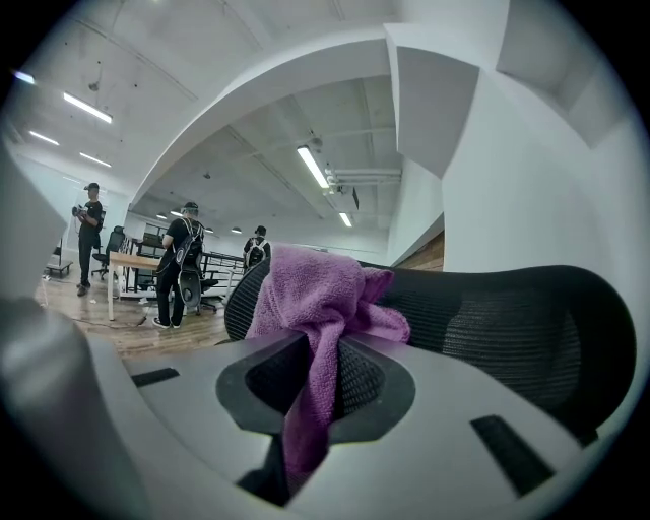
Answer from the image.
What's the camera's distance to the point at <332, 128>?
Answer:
approx. 200.7 cm
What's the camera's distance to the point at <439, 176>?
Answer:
approx. 45.5 cm
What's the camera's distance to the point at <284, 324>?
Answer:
approx. 9.8 cm
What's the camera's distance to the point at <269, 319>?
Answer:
approx. 10.6 cm
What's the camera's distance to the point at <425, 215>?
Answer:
approx. 88.4 cm
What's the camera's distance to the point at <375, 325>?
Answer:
approx. 10.6 cm
